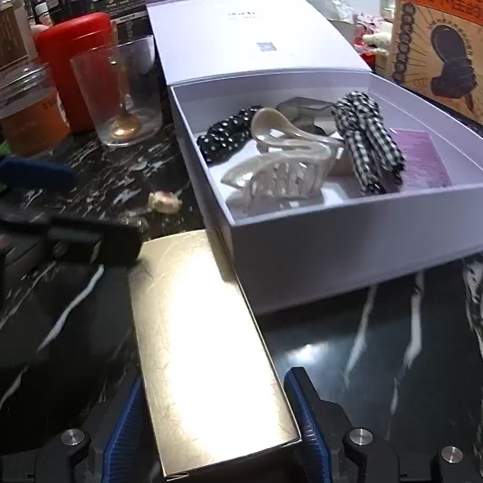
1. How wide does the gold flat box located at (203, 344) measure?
4.2 centimeters
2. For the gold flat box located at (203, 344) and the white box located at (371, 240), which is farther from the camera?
The white box
